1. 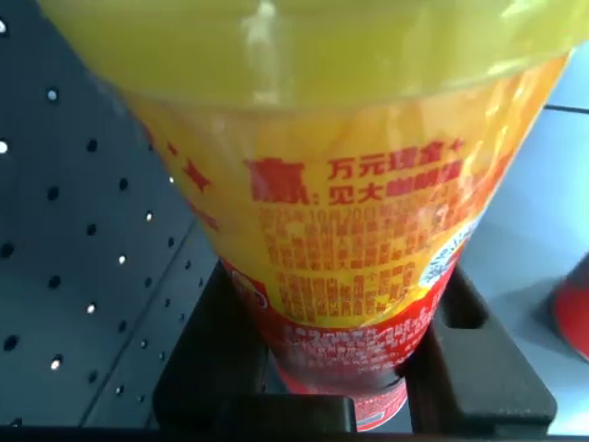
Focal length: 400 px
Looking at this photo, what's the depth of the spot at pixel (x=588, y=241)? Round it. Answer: 0.26 m
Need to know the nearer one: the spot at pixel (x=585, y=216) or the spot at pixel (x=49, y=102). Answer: the spot at pixel (x=49, y=102)
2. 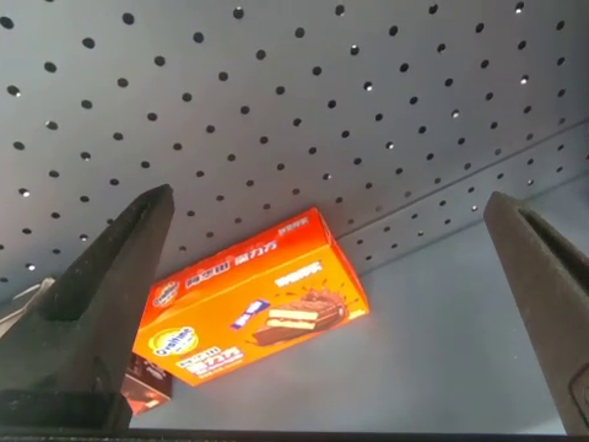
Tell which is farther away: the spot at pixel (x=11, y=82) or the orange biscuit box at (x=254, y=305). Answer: the orange biscuit box at (x=254, y=305)
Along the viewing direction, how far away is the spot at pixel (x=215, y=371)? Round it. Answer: 0.34 m
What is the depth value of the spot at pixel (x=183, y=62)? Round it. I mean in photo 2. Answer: 0.22 m
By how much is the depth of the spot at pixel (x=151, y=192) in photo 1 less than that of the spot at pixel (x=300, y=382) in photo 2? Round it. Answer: 0.12 m
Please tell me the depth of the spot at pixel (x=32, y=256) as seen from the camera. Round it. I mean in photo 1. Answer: 0.14 m
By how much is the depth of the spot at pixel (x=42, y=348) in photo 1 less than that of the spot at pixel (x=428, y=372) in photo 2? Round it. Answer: 0.13 m
